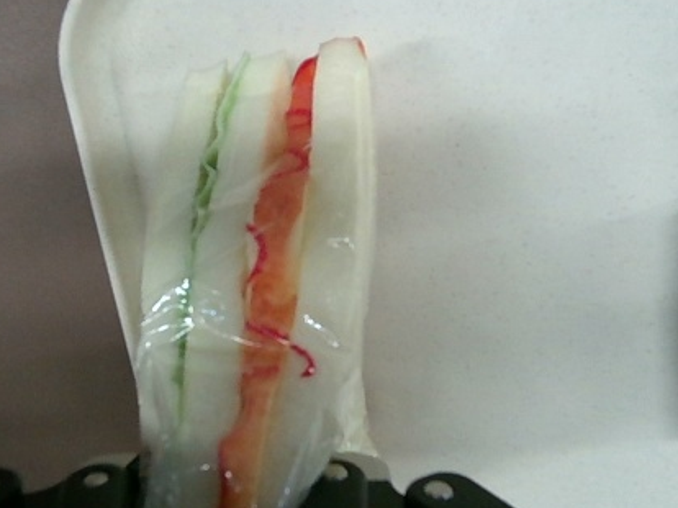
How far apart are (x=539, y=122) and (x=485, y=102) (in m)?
0.017

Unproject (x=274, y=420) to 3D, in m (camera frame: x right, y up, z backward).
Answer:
(-0.013, -0.033, -0.128)

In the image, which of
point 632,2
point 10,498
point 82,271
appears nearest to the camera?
point 10,498

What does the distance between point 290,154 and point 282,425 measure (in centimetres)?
6.4

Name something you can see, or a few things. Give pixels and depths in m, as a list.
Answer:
- sandwich (259, 295): 0.137 m

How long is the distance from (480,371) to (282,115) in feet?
0.348

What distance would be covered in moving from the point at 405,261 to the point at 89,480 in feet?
0.374

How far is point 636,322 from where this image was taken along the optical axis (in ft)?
0.646

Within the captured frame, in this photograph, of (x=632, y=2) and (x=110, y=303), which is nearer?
(x=632, y=2)

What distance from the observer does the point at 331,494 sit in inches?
4.49

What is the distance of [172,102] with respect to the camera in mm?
194

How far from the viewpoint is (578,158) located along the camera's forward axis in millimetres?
185

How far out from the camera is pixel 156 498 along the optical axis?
0.113 meters

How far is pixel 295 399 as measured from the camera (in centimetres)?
13.2

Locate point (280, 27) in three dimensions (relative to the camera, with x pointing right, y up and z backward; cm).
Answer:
(-1.7, 6.7, -18.4)

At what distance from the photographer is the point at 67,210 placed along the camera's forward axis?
0.212 metres

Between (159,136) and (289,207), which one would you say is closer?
(289,207)

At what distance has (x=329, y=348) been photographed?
138 millimetres
